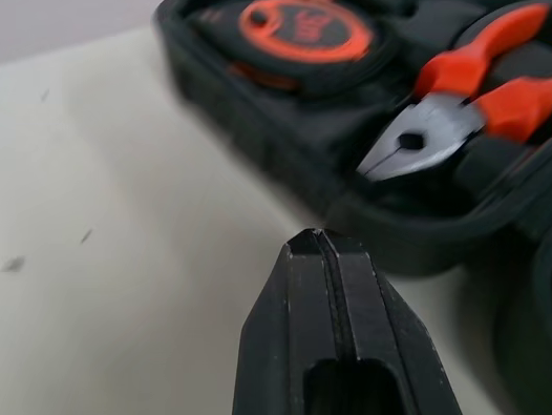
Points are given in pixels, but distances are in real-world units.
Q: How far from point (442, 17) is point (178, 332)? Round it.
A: 15 centimetres
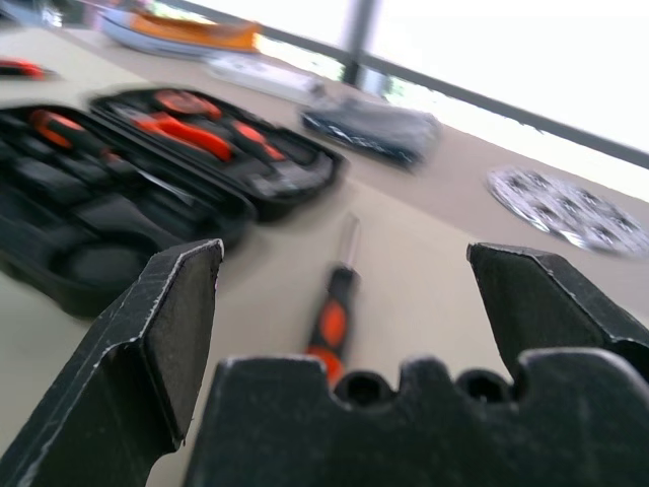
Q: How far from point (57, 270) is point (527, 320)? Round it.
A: 23 centimetres
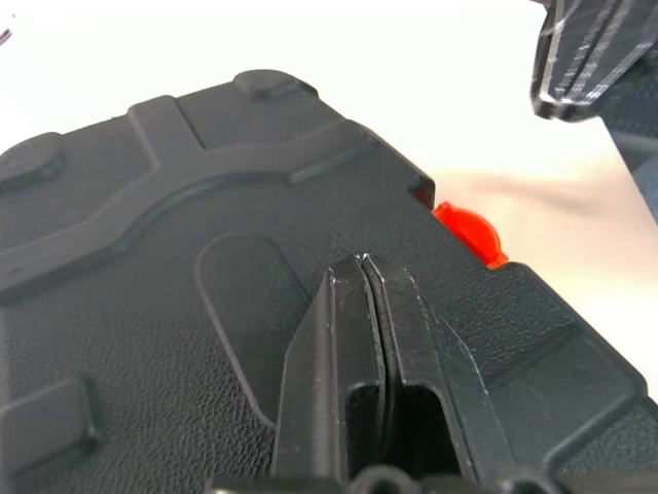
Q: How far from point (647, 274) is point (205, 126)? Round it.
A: 19 centimetres
